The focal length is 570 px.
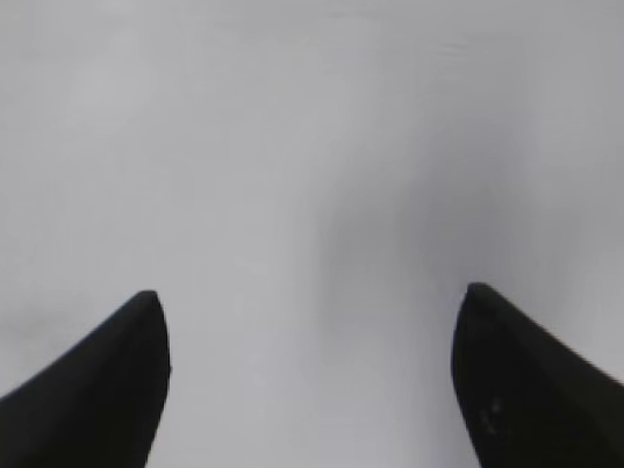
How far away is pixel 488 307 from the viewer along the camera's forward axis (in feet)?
0.353

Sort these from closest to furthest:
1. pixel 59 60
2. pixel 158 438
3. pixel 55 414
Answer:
pixel 55 414
pixel 59 60
pixel 158 438

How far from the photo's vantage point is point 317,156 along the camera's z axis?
1.000ft

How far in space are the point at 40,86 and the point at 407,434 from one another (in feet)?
0.912

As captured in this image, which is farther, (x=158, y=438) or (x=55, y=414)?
(x=158, y=438)

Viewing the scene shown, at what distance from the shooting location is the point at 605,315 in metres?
0.341

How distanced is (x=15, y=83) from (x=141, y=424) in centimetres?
23.7

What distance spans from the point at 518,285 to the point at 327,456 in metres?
0.151

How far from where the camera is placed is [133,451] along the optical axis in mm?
102

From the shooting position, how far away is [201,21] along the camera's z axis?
0.932ft

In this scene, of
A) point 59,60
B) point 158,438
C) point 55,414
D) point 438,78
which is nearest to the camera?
point 55,414

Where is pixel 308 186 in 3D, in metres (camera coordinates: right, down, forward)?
(-0.002, -0.026, 0.308)

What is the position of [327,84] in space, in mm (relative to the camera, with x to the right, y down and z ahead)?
(8, -79, 297)

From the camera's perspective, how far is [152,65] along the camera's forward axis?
0.287 meters

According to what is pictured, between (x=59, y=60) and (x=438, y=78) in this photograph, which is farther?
(x=438, y=78)

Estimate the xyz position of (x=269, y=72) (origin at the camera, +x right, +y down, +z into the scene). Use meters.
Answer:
(-0.022, -0.084, 0.293)

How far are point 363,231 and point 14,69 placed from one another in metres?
0.194

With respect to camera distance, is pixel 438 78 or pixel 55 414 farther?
pixel 438 78

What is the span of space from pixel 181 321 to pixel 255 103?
4.91 inches

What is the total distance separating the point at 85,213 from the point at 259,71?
117 millimetres

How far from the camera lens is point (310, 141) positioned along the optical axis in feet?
0.993

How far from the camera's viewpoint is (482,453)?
10.8cm

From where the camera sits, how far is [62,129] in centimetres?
28.9
